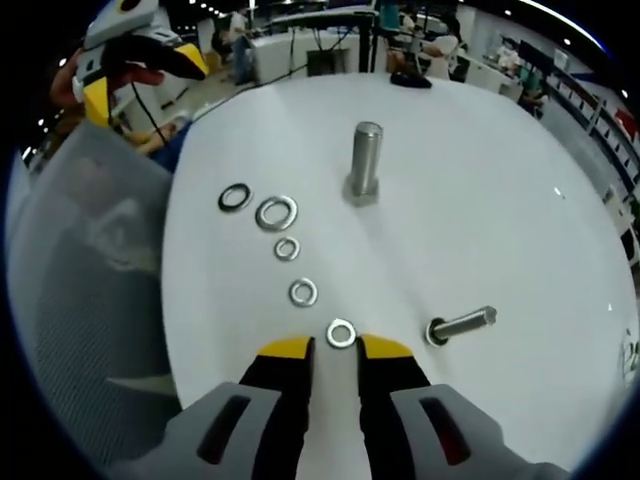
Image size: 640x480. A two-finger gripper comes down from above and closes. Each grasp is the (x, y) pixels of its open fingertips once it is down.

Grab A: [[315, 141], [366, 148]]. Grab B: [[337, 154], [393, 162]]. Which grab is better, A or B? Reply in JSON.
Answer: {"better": "B", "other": "finger_hits_object"}

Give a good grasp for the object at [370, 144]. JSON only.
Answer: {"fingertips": [[340, 162], [388, 161]]}

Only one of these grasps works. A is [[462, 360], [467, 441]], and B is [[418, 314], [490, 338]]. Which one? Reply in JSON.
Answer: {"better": "B", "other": "misses"}

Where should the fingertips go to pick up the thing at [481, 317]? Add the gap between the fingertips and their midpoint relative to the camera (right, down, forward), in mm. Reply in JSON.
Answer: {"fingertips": [[448, 361], [466, 295]], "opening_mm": 40, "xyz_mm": [72, 46, 94]}

